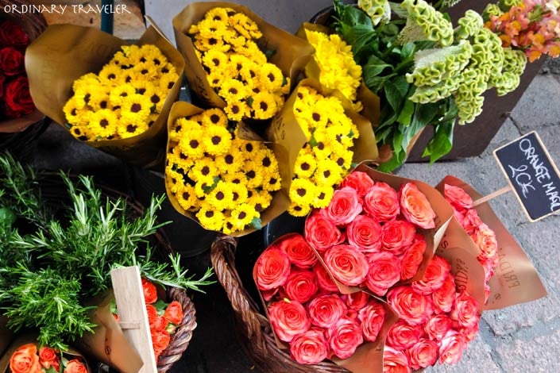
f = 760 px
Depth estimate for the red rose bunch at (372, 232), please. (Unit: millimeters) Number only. 1020
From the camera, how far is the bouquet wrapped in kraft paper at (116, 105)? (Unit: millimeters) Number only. 979
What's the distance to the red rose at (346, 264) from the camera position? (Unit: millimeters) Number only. 997
